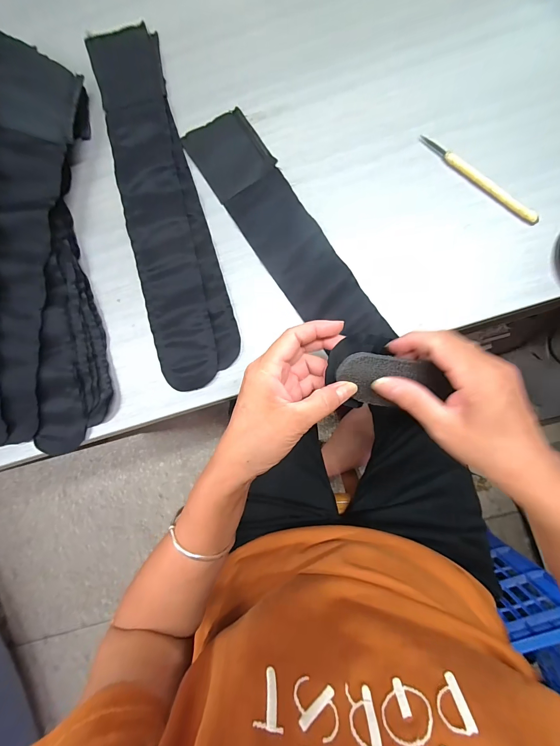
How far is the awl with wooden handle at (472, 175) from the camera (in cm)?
32.3
